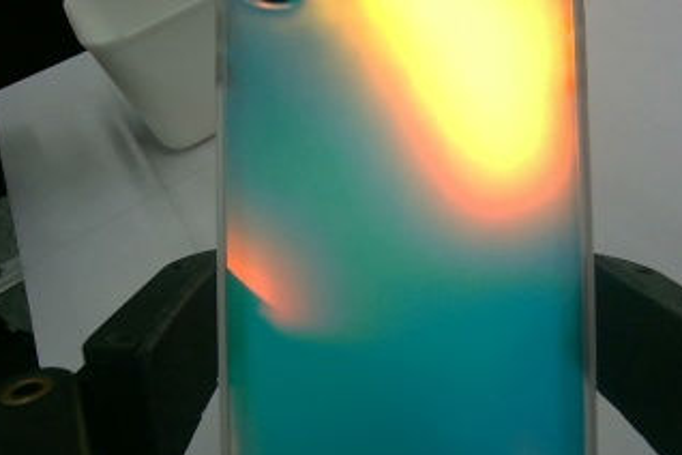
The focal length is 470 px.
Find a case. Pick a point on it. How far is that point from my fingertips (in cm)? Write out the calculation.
Where the fingertips would meet: at (396, 284), depth ≈ 11.2 cm
Case: at (410, 267), depth ≈ 8.0 cm
Ahead = object depth - fingertip depth = 8.0 - 11.2 = -3.2 cm
Right of the fingertips ≈ 0.0 cm
Down from the fingertips ≈ -0.5 cm
Straight-line distance = sqrt(ahead^2 + right^2 + down^2) = sqrt((-3.2)^2 + 0.0^2 + (-0.5)^2) = 3.2 cm
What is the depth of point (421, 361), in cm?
8.0
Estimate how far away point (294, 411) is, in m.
0.08
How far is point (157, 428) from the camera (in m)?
0.07
